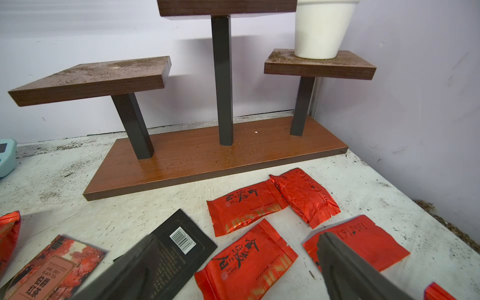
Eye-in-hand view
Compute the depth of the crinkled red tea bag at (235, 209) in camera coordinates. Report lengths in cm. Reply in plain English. I'd say 23.2 centimetres.
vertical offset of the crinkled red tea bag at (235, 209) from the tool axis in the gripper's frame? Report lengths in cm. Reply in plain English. It's 8.9 centimetres down in the gripper's frame.
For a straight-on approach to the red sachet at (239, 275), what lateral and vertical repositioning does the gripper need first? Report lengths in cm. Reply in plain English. You'd go 0.1 centimetres right and 9.6 centimetres down.
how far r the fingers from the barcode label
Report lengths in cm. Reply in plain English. I'd put it at 15.0 centimetres.
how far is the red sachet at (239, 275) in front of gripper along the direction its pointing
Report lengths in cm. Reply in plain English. About 3.5 centimetres, forward only.
